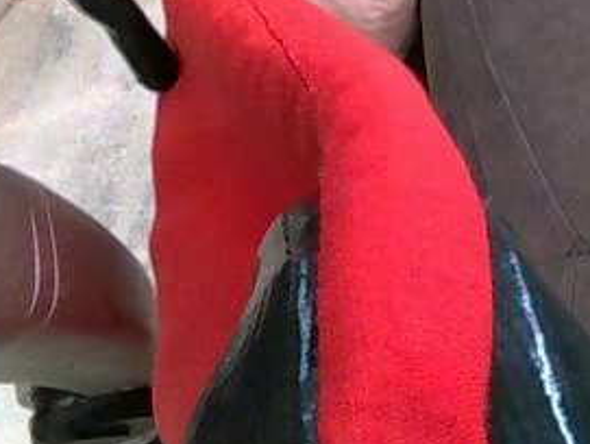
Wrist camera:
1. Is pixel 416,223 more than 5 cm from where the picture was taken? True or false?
True
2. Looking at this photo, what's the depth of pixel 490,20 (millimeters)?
Roughly 593 mm
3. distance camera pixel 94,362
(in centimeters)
Roughly 45.2 cm
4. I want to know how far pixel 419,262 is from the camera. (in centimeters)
Roughly 6.8 cm
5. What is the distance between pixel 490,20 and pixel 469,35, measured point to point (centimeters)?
Roughly 2.5 cm
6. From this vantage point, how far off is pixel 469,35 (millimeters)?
Roughly 615 mm
